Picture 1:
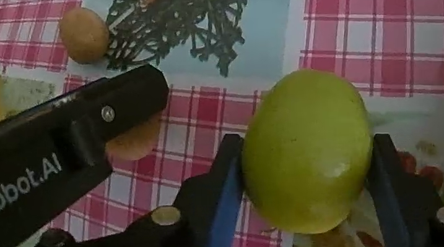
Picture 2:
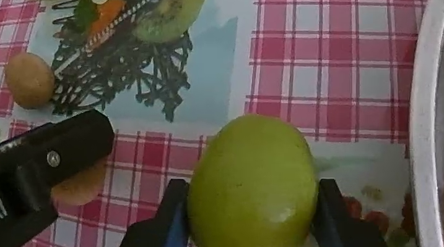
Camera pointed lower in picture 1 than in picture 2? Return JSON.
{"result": "yes"}
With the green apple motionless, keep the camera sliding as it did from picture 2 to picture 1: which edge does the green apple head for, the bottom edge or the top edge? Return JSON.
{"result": "the top edge"}
